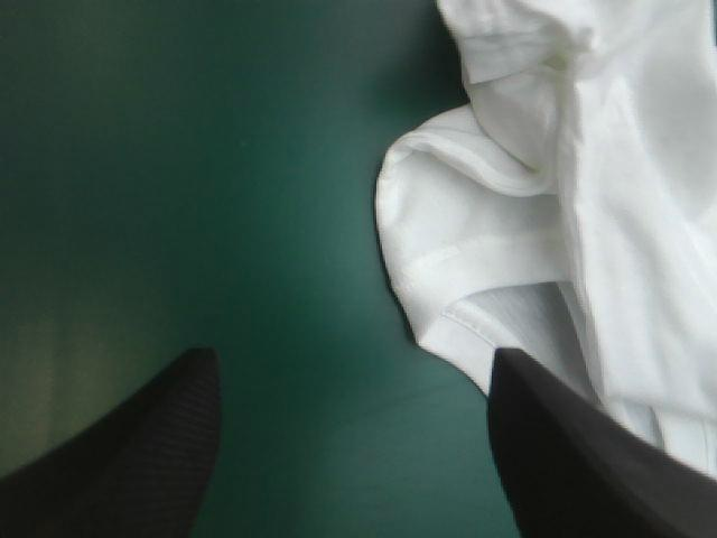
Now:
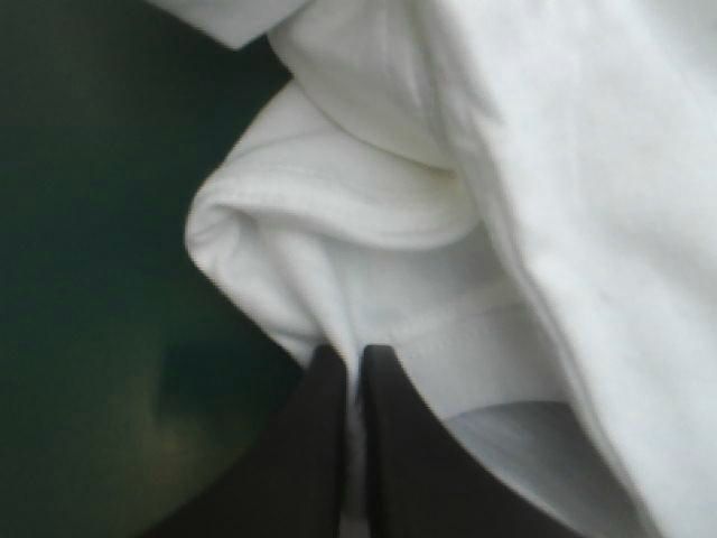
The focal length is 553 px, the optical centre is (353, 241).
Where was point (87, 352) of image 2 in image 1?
[308, 217]
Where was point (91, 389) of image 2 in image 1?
[304, 236]
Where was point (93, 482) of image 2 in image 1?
[291, 284]
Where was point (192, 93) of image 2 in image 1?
[397, 110]
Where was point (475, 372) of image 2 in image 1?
[502, 274]
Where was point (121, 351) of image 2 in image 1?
[326, 222]
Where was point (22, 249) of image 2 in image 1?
[290, 157]
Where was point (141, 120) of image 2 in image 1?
[369, 115]
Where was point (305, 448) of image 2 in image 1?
on the gripper
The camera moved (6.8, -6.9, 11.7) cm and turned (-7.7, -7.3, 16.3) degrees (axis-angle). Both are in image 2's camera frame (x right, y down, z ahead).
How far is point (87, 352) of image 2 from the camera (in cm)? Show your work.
Match in image 1: (308, 217)
Lens distortion: small
Without the rotation = (308, 217) rotated by (7.7, 7.3, -16.3) degrees = (362, 147)
Parallax in x = 362 − 87 = 275 px
Pixels from centre = 362 − 353 = 9 px
Depth = (focal length × move right − pixels from centre × move ahead) / parallax = (553 × 6.8 − 9 × 11.7) / 275 = (3760.4 − 105.3) / 275 = 3655.1 / 275 = 13.3 cm
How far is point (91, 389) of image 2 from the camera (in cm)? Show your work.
Match in image 1: (304, 236)
Lens distortion: small
Without the rotation = (304, 236) rotated by (7.7, 7.3, -16.3) degrees = (364, 166)
Parallax in x = 364 − 91 = 273 px
Pixels from centre = 364 − 353 = 11 px
Depth = (focal length × move right − pixels from centre × move ahead) / parallax = (553 × 6.8 − 11 × 11.7) / 273 = (3760.4 − 128.7) / 273 = 3631.7 / 273 = 13.3 cm
